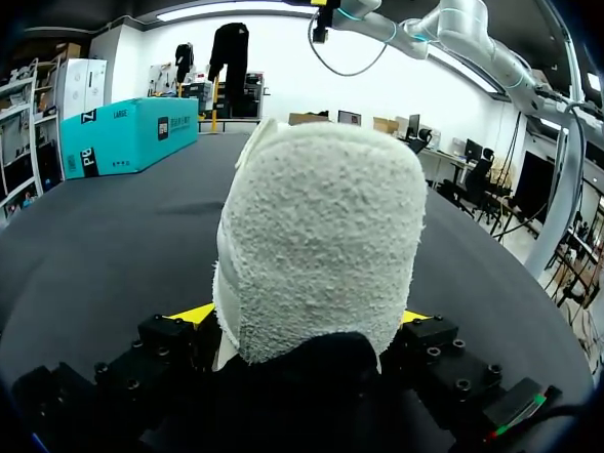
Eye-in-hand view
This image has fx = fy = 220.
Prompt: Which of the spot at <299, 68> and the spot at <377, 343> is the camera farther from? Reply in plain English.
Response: The spot at <299, 68> is further.

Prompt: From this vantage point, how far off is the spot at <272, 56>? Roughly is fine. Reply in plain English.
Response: About 2.3 m.

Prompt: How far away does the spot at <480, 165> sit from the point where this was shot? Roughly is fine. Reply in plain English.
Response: It's about 2.0 m away.

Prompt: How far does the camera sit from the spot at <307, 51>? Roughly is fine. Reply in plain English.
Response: Approximately 2.4 m.

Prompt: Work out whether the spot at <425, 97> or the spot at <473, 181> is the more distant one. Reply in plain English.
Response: The more distant is the spot at <425, 97>.

